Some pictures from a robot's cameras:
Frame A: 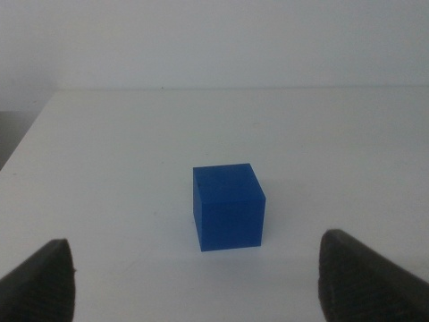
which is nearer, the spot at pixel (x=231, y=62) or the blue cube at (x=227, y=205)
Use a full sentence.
Checking the spot at pixel (x=231, y=62) against the blue cube at (x=227, y=205), the one with less depth is the blue cube at (x=227, y=205).
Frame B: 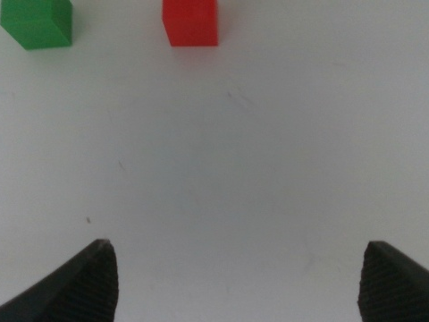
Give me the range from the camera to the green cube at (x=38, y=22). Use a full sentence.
The estimated depth of the green cube at (x=38, y=22) from the camera is 15.4 in.
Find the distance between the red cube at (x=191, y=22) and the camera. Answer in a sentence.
The camera's distance to the red cube at (x=191, y=22) comes out to 15.0 in.
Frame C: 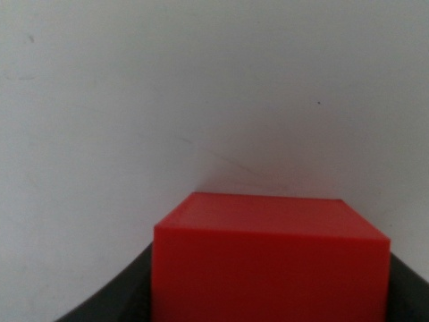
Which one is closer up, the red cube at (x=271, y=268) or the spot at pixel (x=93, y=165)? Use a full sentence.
Of the red cube at (x=271, y=268) and the spot at pixel (x=93, y=165), the camera is closer to the red cube at (x=271, y=268).
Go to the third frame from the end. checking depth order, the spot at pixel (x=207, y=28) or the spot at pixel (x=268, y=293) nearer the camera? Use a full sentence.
Looking at the spot at pixel (x=207, y=28) and the spot at pixel (x=268, y=293), the camera sits closer to the spot at pixel (x=268, y=293).
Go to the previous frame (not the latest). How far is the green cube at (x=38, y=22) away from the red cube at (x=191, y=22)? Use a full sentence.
The green cube at (x=38, y=22) and the red cube at (x=191, y=22) sit about 5.8 in from each other.
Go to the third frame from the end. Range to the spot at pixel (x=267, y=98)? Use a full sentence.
The spot at pixel (x=267, y=98) is at a depth of 24.3 in.
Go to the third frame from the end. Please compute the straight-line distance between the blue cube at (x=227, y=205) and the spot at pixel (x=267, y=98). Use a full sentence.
distance from the blue cube at (x=227, y=205) to the spot at pixel (x=267, y=98) is roughly 13.3 in
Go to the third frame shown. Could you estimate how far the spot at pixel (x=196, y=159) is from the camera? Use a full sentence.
Judging by eye, the spot at pixel (x=196, y=159) is 5.5 in from the camera.
